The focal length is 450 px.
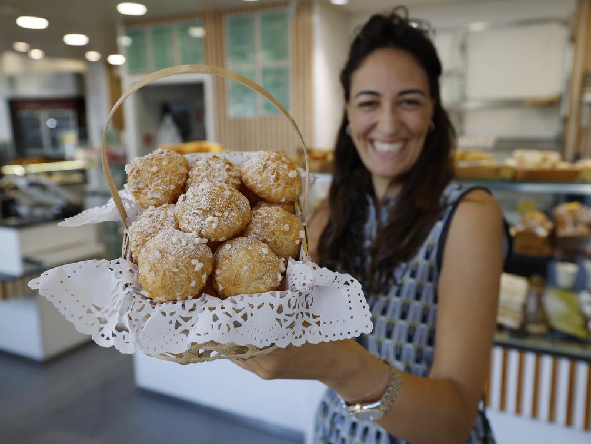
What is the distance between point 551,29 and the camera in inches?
186

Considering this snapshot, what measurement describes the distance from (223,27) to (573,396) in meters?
5.40

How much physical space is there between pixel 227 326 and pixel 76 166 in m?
9.00

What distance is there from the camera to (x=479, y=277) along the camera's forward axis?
3.66 ft

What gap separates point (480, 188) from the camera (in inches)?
50.0

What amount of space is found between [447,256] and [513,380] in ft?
4.22

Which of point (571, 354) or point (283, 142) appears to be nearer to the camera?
point (571, 354)

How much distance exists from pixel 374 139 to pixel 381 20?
1.13 ft

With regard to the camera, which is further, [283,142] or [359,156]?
[283,142]

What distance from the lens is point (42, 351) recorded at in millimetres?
3771

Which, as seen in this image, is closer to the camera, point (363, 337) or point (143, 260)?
point (143, 260)

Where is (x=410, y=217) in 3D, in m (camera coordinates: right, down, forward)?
(0.34, -0.01, 1.34)

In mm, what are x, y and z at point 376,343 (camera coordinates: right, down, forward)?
(239, 356, 1335)

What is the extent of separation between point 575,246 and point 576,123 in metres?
3.01

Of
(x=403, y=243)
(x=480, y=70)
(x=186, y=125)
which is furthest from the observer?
(x=186, y=125)

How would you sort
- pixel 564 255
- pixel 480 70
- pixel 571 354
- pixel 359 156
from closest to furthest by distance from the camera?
pixel 359 156 → pixel 571 354 → pixel 564 255 → pixel 480 70

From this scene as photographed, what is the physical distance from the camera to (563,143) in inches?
191

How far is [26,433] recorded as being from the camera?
9.45 ft

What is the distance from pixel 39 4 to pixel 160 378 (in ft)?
14.2

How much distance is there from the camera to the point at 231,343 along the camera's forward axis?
2.21ft

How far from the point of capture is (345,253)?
1.45 meters

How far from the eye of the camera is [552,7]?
472 cm

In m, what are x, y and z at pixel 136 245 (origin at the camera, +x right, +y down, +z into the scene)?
(-0.27, 0.04, 0.77)
